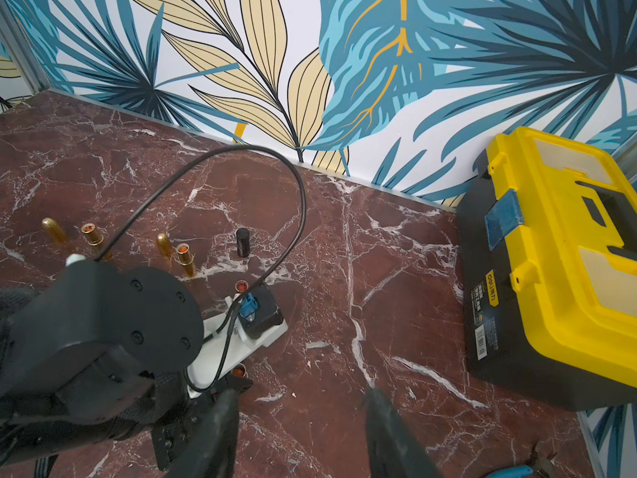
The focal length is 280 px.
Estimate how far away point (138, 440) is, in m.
0.306
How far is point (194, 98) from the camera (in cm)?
61.7
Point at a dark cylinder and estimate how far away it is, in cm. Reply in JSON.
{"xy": [244, 247], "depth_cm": 44.2}
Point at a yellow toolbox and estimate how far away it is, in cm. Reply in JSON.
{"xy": [588, 304], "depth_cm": 26.0}
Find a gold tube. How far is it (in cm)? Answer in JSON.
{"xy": [185, 257], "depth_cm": 39.5}
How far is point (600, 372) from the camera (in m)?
0.272
